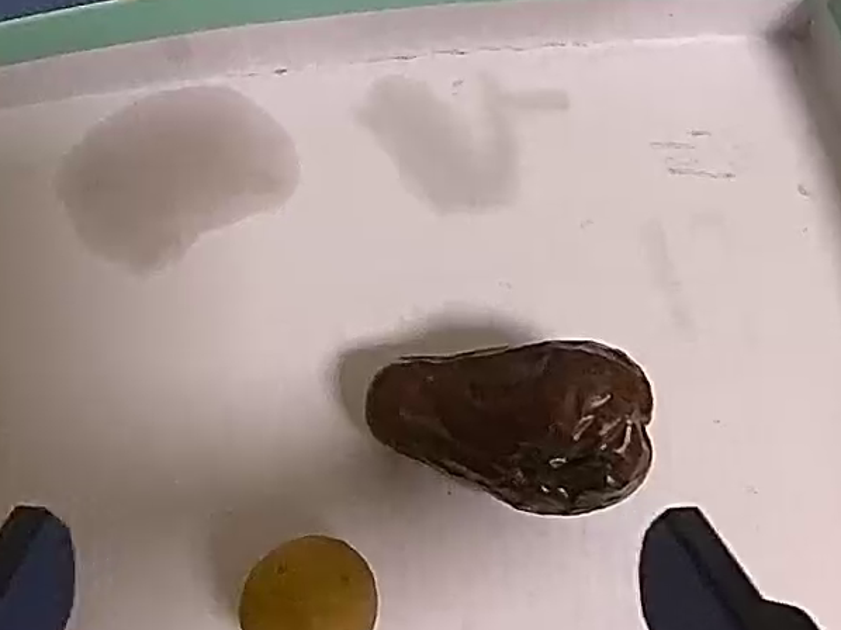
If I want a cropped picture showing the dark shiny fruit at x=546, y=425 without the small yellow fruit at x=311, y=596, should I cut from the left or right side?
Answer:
Left
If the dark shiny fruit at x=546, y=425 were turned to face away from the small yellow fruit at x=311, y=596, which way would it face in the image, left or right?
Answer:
Right
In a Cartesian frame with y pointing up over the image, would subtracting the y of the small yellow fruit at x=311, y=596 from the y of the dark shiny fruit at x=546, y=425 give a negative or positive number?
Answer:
Positive
